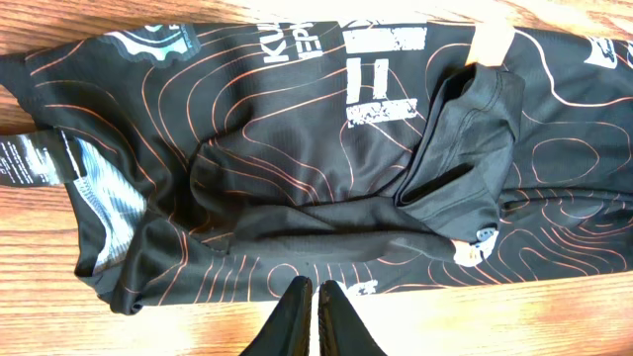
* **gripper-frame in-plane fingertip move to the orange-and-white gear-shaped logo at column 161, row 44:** 7.6 cm to the left, 6.3 cm up
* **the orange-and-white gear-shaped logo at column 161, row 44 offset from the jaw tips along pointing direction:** 9.8 cm
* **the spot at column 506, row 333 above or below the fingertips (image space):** below
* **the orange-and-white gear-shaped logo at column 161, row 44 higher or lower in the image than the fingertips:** higher
